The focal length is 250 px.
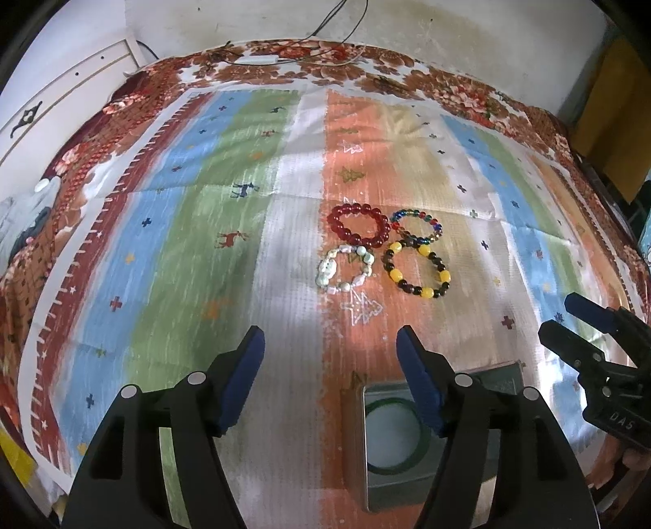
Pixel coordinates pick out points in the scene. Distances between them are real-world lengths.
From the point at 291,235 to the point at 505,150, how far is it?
664 mm

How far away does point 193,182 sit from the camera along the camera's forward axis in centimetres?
29.8

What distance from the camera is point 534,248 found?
32.2cm

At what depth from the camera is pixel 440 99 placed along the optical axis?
598 mm

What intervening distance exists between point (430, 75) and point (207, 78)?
0.74 metres

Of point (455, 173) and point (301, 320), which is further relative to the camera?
point (455, 173)

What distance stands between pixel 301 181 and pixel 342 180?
0.06 m

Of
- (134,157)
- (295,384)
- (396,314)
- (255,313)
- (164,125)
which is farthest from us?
(164,125)

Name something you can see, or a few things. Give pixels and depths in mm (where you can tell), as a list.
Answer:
- floral bedspread [467,89]: 647 mm
- white headboard [53,94]
- metal tin [407,479]
- striped cloth [183,243]: 247 mm
- green bangle [376,405]

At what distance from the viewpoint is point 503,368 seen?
0.504 ft

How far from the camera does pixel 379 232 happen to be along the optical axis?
11.42 inches

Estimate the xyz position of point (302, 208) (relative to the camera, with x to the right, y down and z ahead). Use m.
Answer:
(-0.033, -0.073, 0.296)

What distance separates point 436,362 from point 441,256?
0.750ft

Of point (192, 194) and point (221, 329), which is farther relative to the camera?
point (192, 194)

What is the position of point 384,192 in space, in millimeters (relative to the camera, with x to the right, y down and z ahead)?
(76, -106, 331)

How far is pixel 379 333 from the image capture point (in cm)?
22.7

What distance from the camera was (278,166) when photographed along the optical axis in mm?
329

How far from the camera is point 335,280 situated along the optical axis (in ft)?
0.82
